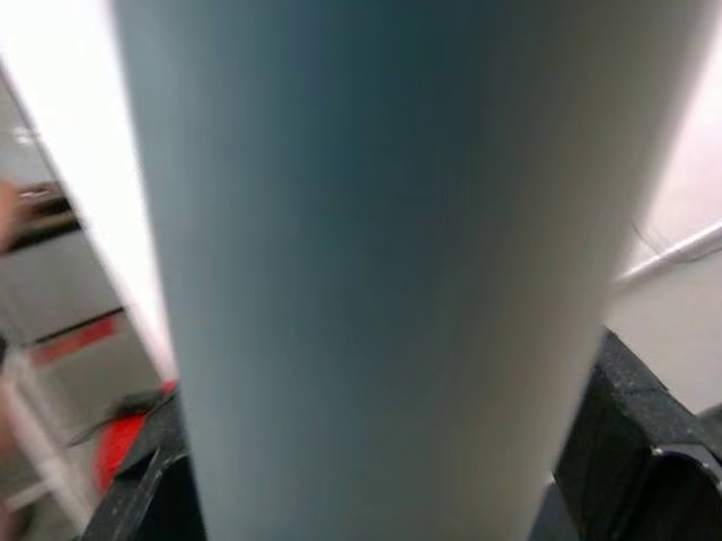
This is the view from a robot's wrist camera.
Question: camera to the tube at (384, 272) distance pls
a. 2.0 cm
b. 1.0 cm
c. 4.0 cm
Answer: c.

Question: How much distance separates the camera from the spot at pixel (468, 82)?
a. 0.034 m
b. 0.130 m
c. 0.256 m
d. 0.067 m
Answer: a.

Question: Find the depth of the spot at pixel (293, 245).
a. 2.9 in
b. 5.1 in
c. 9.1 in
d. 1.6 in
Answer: d.

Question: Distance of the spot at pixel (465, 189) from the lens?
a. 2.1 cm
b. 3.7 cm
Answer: b.

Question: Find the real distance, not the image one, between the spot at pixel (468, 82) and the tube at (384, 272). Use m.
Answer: 0.017 m.

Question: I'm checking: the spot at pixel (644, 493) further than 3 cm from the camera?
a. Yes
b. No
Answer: a.

